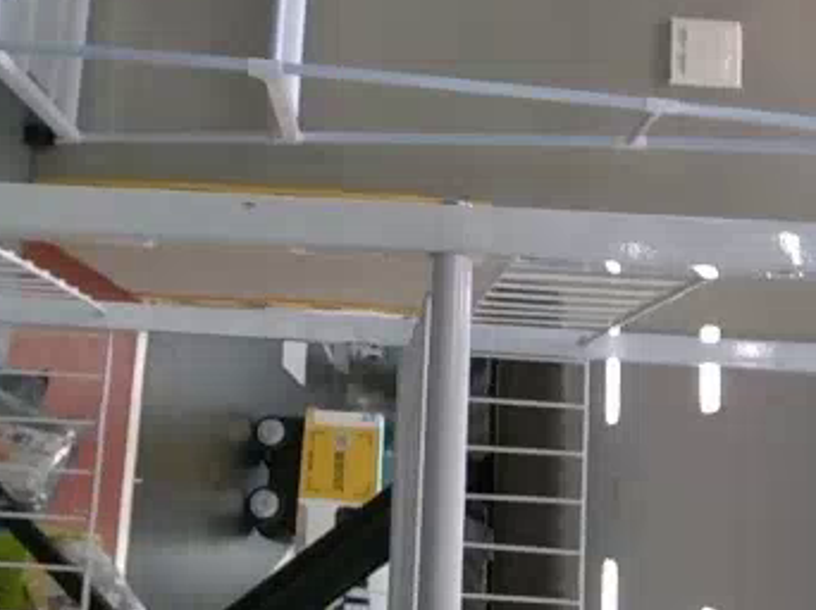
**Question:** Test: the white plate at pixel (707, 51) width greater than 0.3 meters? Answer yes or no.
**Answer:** no

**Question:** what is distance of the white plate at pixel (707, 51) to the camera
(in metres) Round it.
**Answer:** approximately 1.6 meters

